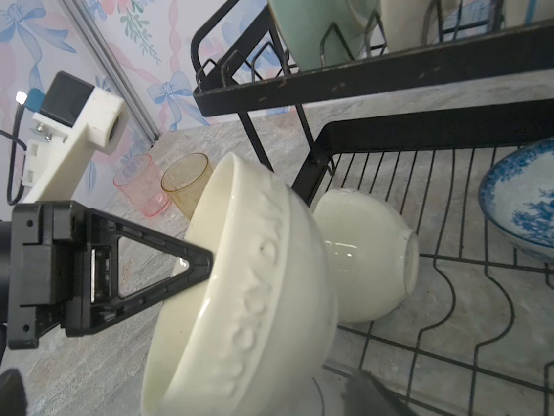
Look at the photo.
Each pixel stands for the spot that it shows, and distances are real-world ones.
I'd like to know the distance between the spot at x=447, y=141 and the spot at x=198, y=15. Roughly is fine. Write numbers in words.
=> forty-eight centimetres
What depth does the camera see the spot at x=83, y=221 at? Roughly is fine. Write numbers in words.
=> sixteen centimetres
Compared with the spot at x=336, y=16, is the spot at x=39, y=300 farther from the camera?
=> no
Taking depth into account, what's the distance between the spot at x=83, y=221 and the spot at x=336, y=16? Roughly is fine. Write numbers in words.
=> seventeen centimetres
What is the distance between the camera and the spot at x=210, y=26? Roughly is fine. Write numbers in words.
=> twenty-four centimetres
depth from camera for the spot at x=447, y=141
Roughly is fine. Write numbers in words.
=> forty-four centimetres
